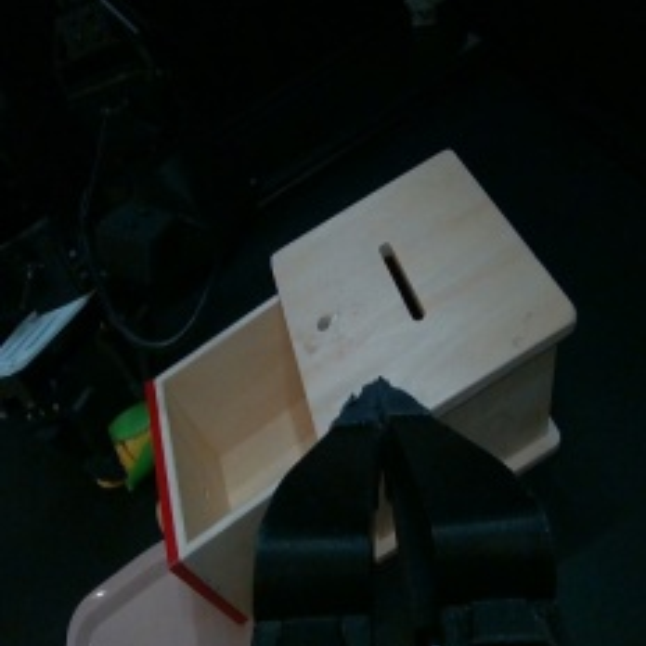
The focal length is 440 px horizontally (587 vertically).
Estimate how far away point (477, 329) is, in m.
0.248
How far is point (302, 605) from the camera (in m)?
0.071
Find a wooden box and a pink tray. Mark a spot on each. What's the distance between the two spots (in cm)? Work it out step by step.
Wooden box: at (424, 285), depth ≈ 27.3 cm
Pink tray: at (146, 636), depth ≈ 32.6 cm
Difference in the image plane ≈ 27.7 cm
Depth difference = 32.6 − 27.3 = 5.3 cm
Total distance = √(difference in the image plane² + depth difference²) = √(27.7² + 5.3²) = 28.2 cm
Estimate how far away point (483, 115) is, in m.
0.544
